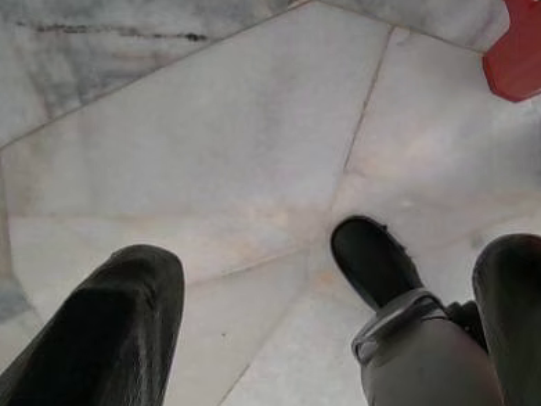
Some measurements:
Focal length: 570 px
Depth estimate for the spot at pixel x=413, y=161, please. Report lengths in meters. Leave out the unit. 0.634
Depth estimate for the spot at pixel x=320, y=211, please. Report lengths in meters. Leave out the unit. 0.653
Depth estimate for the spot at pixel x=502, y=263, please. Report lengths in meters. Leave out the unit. 0.092
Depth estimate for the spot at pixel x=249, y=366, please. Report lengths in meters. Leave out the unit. 0.683
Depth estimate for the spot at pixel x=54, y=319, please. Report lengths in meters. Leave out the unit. 0.072
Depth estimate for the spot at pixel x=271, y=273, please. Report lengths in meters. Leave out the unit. 0.668
